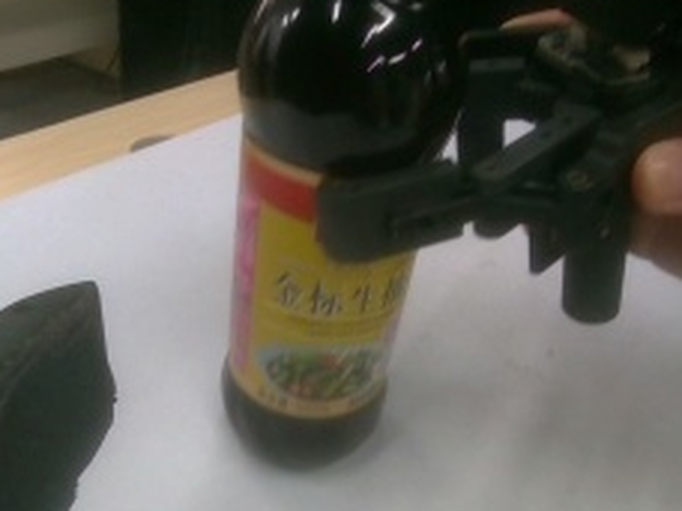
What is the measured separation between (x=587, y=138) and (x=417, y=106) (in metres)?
0.052

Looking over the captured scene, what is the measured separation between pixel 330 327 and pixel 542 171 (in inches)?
3.13

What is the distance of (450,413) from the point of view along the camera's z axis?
0.290 m

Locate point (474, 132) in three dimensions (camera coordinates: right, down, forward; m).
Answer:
(0.048, -0.045, 0.237)

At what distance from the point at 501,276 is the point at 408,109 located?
9.25 inches

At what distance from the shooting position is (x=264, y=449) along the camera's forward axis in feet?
0.795

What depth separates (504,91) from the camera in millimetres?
222

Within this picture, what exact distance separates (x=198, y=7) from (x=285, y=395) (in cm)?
130.0

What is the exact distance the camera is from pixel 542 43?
214mm

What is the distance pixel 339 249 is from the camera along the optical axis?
17.4 cm

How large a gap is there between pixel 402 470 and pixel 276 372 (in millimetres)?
79

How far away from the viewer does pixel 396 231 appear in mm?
171

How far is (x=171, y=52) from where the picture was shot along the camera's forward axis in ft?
4.986

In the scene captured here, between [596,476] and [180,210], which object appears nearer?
[596,476]

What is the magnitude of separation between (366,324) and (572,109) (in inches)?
3.57

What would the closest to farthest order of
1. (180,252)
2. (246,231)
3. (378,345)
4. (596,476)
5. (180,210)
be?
(246,231)
(378,345)
(596,476)
(180,252)
(180,210)

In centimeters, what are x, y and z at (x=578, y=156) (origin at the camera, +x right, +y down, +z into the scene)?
(6.6, -2.7, 17.9)

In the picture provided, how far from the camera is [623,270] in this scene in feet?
0.793

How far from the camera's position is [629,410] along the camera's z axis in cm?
30.9

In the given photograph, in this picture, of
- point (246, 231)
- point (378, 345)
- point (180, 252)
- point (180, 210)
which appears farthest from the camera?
point (180, 210)

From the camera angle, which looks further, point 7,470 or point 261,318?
point 261,318

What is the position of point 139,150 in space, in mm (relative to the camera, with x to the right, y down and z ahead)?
(-138, -71, 441)

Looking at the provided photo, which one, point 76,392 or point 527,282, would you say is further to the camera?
point 527,282
